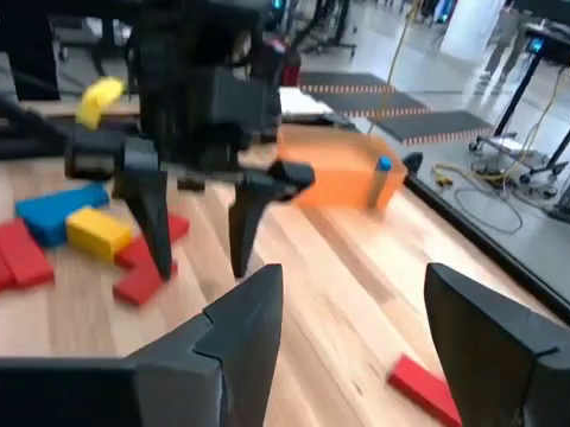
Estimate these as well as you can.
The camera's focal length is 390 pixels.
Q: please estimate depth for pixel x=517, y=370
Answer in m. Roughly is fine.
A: Close to 0.06 metres.
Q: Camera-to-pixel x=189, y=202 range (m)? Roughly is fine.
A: Roughly 0.53 metres from the viewpoint.
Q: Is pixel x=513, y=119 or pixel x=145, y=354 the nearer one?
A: It's pixel x=145, y=354.
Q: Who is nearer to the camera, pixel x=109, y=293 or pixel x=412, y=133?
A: Pixel x=109, y=293 sits closer.
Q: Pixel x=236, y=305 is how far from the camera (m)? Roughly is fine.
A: Pixel x=236, y=305 sits about 0.08 metres away.
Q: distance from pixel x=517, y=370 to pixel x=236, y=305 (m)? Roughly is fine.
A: I'd say 0.05 metres.
